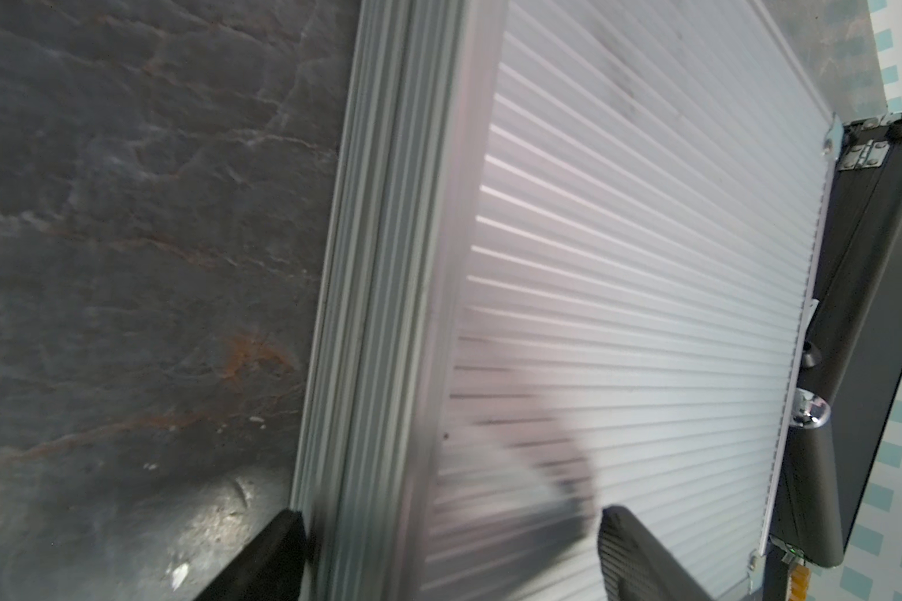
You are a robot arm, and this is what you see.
The metal latch near (867, 154) lies at roughly 30.5 cm from the camera.
Depth aside, aligning with the black case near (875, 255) needs a move of 27.6 cm to the right and 0.5 cm up.
Depth aside, aligning with the metal latch near (867, 154) needs a move of 32.7 cm to the right and 5.5 cm up.
Moving straight along its axis, the tool tip reaches the level of the black case after 17.8 cm.
